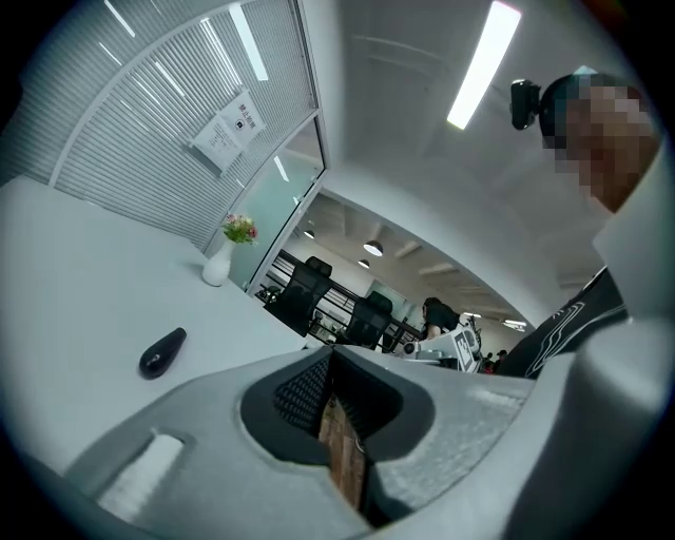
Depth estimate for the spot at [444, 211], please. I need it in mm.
approx. 2222 mm
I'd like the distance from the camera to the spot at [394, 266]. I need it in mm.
approx. 5145 mm
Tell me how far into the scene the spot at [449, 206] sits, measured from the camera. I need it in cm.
approx. 223.1 cm
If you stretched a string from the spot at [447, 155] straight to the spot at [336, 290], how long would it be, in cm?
approx. 288.9 cm
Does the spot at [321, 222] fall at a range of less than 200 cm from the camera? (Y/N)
N
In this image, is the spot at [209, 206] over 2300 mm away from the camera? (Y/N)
N
